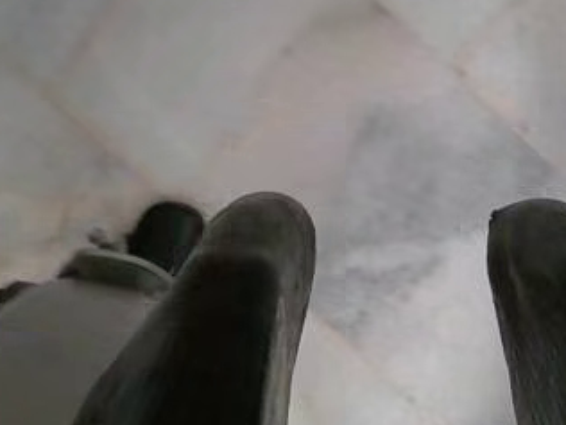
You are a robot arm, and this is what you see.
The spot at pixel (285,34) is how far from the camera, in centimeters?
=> Around 63.8 cm
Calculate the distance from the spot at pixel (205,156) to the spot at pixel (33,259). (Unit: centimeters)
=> Around 17.3 cm
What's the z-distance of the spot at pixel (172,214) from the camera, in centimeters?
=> Around 64.5 cm
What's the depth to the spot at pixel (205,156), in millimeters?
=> Around 648 mm
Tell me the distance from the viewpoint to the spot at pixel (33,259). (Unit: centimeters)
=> Around 65.2 cm
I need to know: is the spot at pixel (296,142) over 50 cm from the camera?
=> Yep
